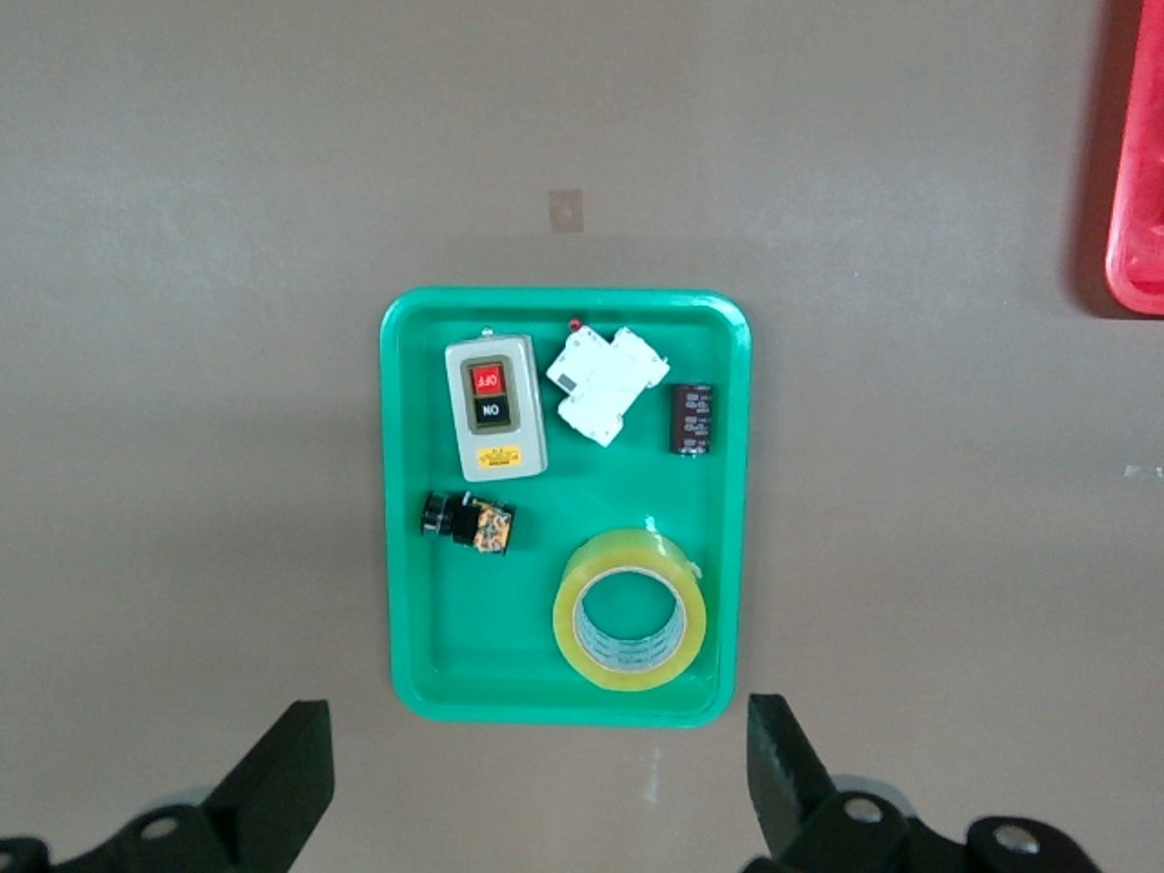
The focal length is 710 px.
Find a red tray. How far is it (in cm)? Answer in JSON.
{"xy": [1137, 213], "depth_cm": 48.6}
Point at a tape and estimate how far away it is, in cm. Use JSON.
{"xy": [621, 664], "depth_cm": 52.5}
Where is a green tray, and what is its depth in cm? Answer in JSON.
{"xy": [470, 632], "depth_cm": 56.7}
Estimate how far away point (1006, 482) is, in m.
0.53
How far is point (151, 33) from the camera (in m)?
0.50
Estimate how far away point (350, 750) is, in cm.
59.1
